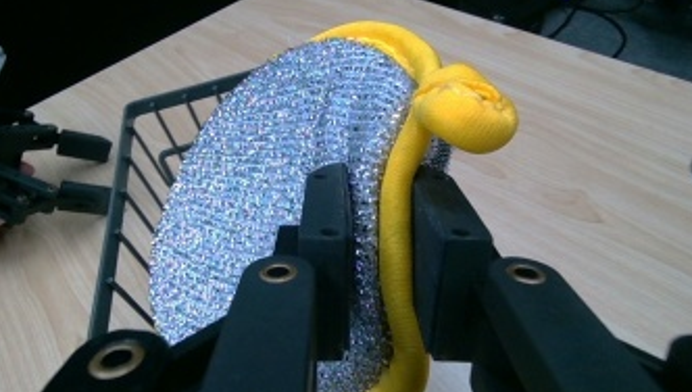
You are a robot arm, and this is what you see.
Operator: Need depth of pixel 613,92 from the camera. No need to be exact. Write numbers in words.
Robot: three hundred sixty-eight millimetres
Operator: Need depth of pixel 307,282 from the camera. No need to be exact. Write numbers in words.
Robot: sixty-eight millimetres
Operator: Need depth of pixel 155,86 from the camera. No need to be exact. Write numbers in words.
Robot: four hundred seventy-eight millimetres
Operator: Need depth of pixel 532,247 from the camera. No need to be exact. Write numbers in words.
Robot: two hundred eighty-three millimetres
